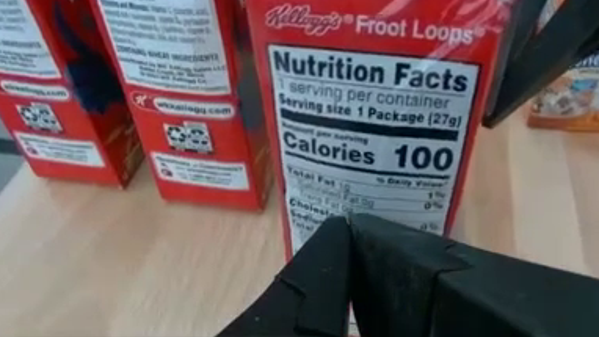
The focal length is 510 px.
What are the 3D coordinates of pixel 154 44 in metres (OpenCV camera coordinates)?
(-0.043, -0.037, 0.148)

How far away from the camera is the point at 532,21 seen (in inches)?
6.17

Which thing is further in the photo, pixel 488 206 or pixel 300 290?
pixel 488 206

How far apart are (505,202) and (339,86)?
32.5cm

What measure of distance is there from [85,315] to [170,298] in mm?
30

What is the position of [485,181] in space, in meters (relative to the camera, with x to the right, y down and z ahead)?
(0.147, 0.010, 0.403)

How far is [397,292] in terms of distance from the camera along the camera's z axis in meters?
0.070

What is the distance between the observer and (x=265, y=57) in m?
0.099

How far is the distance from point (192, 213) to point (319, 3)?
13.7cm

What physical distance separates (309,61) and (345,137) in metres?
0.019

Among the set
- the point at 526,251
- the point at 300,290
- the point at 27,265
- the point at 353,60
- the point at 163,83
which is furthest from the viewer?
the point at 526,251

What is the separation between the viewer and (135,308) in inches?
7.10

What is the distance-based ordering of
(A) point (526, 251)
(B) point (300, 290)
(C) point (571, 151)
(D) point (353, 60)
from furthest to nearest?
(C) point (571, 151) → (A) point (526, 251) → (D) point (353, 60) → (B) point (300, 290)

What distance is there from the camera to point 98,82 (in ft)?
0.612

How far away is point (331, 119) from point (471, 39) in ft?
0.104

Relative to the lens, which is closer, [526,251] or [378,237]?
[378,237]

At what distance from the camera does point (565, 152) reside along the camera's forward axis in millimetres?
416

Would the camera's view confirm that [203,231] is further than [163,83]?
Yes

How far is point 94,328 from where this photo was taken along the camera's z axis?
0.175 metres

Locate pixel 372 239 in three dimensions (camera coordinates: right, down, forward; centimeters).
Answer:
(1.2, 1.2, 8.6)

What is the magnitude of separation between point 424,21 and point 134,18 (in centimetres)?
9.2

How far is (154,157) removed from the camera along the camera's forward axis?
0.187 metres

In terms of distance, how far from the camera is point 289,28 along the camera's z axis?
0.306 feet
